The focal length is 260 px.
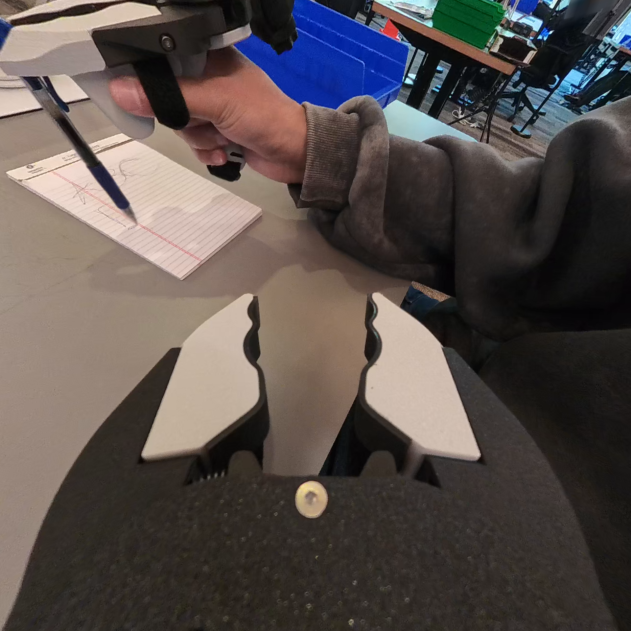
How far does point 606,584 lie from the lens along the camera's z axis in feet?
0.47

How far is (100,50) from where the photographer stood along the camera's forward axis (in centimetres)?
14.5

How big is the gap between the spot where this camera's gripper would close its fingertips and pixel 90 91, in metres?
0.19

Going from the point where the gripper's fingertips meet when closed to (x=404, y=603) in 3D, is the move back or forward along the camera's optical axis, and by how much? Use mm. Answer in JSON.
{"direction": "back", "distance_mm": 105}

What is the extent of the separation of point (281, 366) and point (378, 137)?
8.35 inches

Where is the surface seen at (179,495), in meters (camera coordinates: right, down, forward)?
(-0.025, 0.034, 0.049)

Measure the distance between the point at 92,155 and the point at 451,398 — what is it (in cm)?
28.1

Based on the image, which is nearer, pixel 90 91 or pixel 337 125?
pixel 90 91

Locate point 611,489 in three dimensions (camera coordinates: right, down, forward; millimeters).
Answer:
(178, 105, 160)

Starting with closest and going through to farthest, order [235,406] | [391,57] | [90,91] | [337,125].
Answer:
[235,406] → [90,91] → [337,125] → [391,57]

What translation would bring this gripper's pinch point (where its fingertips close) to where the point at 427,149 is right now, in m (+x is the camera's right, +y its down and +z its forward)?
(0.109, -0.150, 0.112)

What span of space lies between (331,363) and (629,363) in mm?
209

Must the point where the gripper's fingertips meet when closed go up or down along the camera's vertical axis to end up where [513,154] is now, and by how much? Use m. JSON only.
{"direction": "up", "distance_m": 1.642}

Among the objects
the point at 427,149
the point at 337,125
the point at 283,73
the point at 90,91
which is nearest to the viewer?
the point at 90,91

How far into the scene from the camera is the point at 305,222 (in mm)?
320

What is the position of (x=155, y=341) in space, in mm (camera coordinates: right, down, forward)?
(-124, 20, 205)

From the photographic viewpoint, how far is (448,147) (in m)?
0.26

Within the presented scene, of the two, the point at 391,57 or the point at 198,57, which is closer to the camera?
the point at 198,57

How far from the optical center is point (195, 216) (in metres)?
0.28

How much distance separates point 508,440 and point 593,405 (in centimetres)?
19.8

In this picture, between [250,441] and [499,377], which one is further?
[499,377]

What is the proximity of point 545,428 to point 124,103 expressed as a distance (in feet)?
1.22

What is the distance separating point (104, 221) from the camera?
252 mm

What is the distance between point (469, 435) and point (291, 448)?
0.15 m

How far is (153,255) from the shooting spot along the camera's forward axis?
0.802 ft

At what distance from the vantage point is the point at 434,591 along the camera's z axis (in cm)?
3.9

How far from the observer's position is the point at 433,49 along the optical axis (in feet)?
4.43
